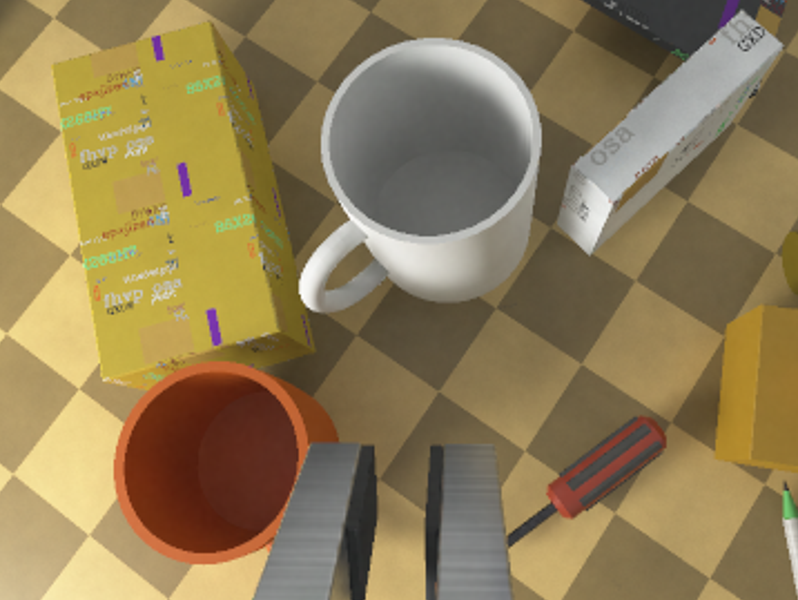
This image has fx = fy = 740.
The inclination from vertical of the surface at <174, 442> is 2 degrees.
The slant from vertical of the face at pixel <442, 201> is 90 degrees.
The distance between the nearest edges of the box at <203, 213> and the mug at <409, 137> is 1.2 centimeters.
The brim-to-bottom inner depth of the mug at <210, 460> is 6.8 centimeters.
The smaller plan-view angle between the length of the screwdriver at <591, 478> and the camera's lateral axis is 35 degrees.
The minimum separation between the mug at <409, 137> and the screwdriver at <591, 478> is 8.9 centimeters.
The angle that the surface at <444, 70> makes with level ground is 90 degrees.
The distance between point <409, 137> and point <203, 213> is 10.3 centimeters.
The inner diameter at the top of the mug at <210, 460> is 6.9 centimeters.
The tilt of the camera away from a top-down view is 14 degrees.
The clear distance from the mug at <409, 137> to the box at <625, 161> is 1.4 centimeters.
